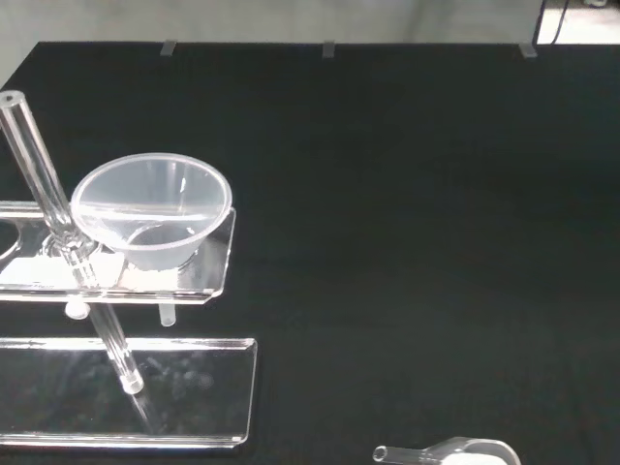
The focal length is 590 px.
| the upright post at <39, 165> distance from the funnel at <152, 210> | 7 cm |
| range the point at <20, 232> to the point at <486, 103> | 62 cm |
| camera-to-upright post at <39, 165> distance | 33 cm |
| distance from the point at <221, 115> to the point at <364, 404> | 45 cm |
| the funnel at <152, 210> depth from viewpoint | 37 cm |
